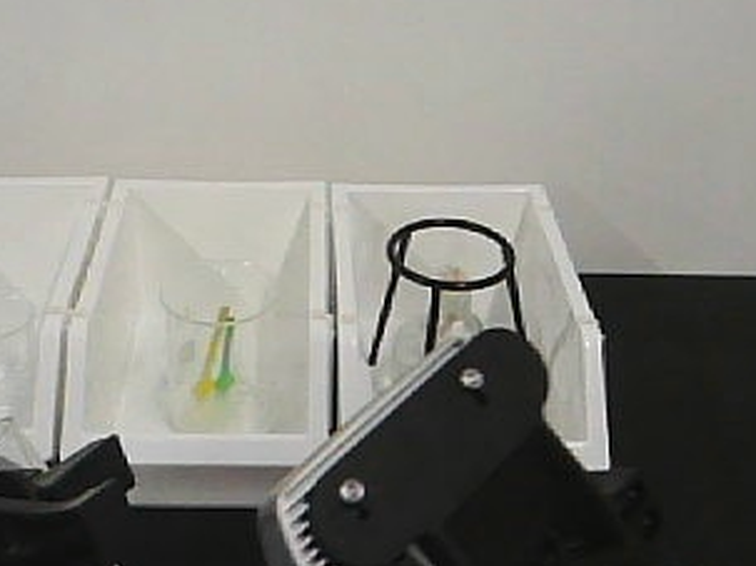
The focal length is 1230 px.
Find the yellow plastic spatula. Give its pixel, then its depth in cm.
(208, 382), 82.4 cm
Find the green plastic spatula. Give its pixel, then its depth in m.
(225, 380), 0.828 m
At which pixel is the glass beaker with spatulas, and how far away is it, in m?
(215, 355), 0.815 m
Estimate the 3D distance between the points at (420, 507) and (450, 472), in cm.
1.1
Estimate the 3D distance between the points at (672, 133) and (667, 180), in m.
0.039
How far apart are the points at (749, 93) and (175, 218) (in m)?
0.441
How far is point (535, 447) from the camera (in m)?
0.290
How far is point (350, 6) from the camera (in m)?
0.903
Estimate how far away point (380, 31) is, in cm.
90.8
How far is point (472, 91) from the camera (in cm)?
92.3
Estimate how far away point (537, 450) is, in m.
0.290
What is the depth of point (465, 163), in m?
0.947
